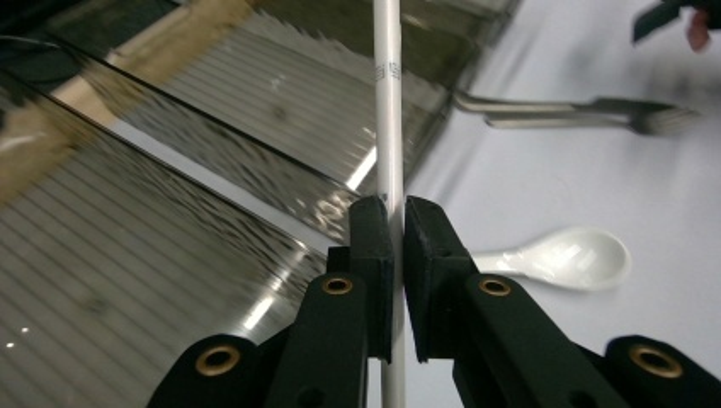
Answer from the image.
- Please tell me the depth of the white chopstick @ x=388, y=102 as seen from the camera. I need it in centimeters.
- Roughly 10.5 centimeters from the viewpoint.
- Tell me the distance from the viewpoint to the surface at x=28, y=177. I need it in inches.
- Close to 10.6 inches.
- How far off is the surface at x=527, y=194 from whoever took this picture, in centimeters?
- Maybe 28.8 centimeters.
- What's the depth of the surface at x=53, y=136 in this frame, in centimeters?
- Estimated at 27.6 centimeters.
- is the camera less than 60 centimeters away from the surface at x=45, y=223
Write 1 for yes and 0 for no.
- 1
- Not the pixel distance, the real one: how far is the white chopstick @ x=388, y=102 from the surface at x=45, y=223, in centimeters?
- 27.7 centimeters
